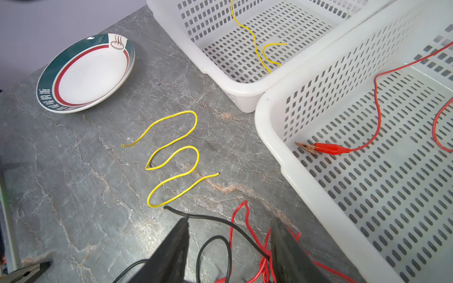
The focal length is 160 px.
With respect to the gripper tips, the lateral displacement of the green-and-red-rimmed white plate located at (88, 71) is 11.9 in to the left.
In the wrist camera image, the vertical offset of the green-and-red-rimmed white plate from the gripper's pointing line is 1.9 in up.
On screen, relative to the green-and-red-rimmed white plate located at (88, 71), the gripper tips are lower.
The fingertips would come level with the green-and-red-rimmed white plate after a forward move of 12.3 in.
